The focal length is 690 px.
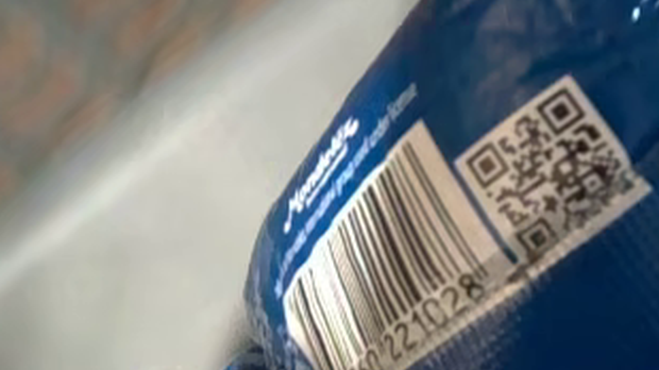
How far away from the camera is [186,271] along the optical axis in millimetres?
243

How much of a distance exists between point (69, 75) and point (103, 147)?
0.134 feet

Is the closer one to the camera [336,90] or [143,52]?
[143,52]

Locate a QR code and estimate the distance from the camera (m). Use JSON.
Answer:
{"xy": [551, 171], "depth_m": 0.062}

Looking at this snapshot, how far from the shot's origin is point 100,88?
0.709ft

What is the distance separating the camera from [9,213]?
0.761ft

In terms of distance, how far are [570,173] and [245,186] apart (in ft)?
0.63

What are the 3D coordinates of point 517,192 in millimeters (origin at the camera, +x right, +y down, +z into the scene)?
(18, 1, 64)

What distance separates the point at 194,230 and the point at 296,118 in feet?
0.17

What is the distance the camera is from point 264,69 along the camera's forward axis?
254 mm

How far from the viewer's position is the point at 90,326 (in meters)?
0.24

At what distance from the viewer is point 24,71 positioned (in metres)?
0.19

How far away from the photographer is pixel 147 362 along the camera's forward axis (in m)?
0.24

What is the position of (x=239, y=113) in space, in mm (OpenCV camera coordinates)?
(-31, -25, 251)

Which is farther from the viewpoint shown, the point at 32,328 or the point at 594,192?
the point at 32,328

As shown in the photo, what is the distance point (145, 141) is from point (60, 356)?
7.7 cm

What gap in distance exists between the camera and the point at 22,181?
22.6 centimetres

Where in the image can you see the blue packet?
(613,247)

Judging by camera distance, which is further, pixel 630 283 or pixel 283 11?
pixel 283 11
